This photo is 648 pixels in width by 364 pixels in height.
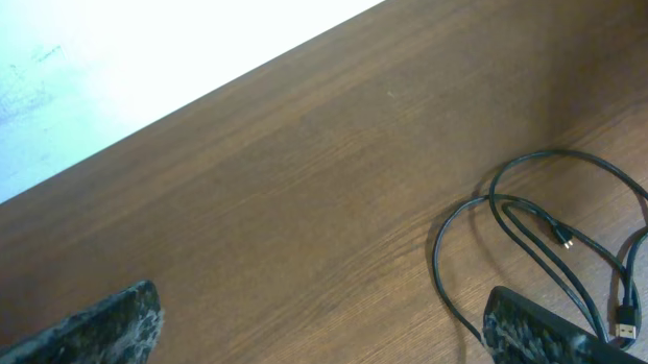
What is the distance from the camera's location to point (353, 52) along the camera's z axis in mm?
584

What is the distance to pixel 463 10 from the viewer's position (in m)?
0.587

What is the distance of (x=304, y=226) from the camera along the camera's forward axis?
44.7 cm

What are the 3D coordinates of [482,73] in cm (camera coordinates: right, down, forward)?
(24.4, -16.7, 51.6)

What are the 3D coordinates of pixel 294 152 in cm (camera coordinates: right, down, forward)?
(-4.3, -4.3, 50.6)

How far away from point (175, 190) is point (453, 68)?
0.468 meters

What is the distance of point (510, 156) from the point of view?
17.49 inches

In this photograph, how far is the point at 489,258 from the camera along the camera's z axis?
38.9cm

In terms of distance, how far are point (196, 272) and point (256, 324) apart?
10.9cm

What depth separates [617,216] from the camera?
0.386 m

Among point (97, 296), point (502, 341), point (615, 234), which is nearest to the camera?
point (502, 341)

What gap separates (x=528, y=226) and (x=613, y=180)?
4.87 inches

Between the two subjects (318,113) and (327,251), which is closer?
(327,251)

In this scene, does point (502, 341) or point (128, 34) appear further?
point (128, 34)

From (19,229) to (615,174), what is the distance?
2.766 ft

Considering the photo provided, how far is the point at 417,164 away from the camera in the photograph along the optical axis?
462mm

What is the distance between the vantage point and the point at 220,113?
0.569 meters

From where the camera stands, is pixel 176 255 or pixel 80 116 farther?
pixel 80 116

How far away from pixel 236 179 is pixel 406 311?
293mm

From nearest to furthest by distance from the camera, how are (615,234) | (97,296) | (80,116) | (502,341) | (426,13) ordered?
1. (502,341)
2. (615,234)
3. (97,296)
4. (80,116)
5. (426,13)

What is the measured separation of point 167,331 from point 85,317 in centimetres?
40.2

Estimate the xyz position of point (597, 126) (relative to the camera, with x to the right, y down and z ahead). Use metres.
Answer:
(0.365, -0.074, 0.443)

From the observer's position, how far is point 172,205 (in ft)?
1.634
